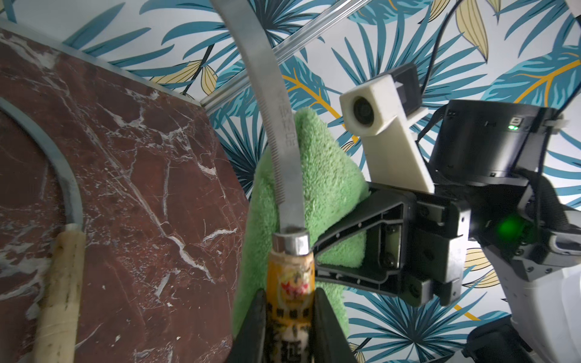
<question>Which is nearer in depth, the worktop seen at [141, 188] or the surface at [357, 240]?</question>
<answer>The surface at [357, 240]</answer>
<question>depth of the surface at [361, 314] relative to the surface at [383, 64], how much more</question>
<answer>3.5 in</answer>
<question>how far apart the surface at [505, 17] and the worktop seen at [141, 188]</question>
<answer>35.3 in</answer>
<question>I need to know: is the surface at [207, 288] over 6 in from the camera? (Y/N)</question>
<answer>Y</answer>
<question>I need to know which is nearer the camera, the surface at [452, 349] or the surface at [530, 234].</question>
<answer>The surface at [530, 234]</answer>
